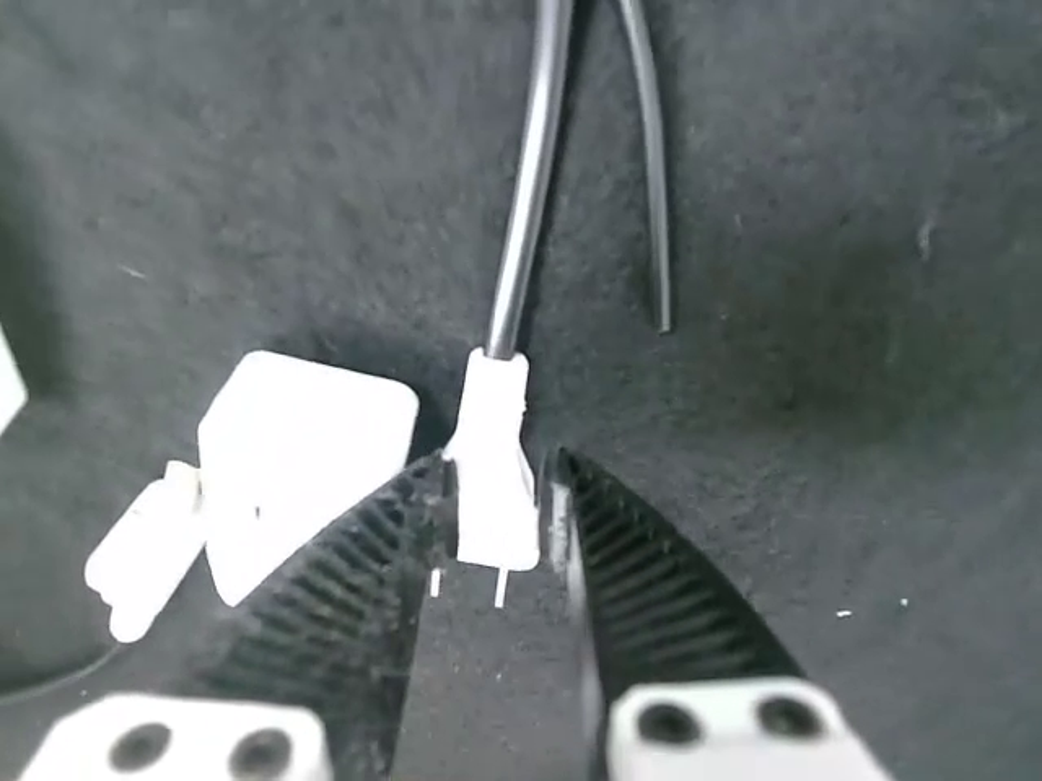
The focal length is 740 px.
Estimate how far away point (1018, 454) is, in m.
0.127
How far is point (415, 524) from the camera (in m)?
0.110
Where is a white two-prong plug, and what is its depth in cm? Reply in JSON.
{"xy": [494, 472], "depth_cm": 12.5}
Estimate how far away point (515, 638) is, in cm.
16.1
